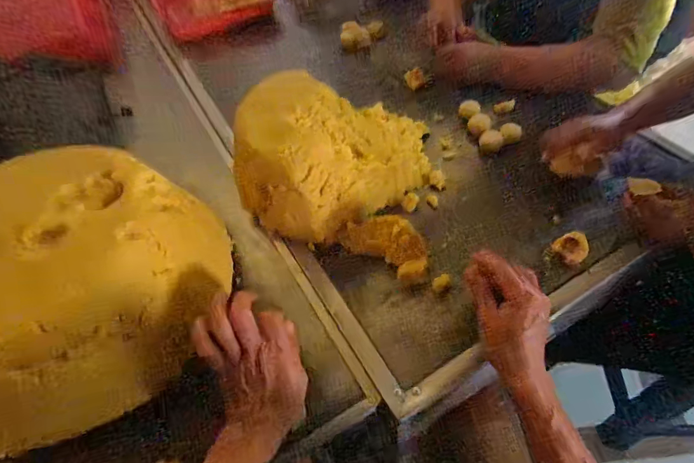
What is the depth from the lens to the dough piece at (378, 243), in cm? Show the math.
Opposite edges: (346, 228), (427, 270)
Real size across the line of sight: about 12.4 cm
Apparent size = sqrt((427 - 346)^2 + (270 - 228)^2) = 91 px
Focal length: about 410 px
Depth = focal length * real size / apparent size = 410 * 12.4 / 91 = 55.9 cm
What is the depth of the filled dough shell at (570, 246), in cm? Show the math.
Opposite edges: (553, 253), (584, 234)
Real size across the line of sight: about 4.8 cm
Apparent size = sqrt((584 - 553)^2 + (253 - 234)^2) = 36 px
Depth = focal length * real size / apparent size = 410 * 4.8 / 36 = 54.7 cm
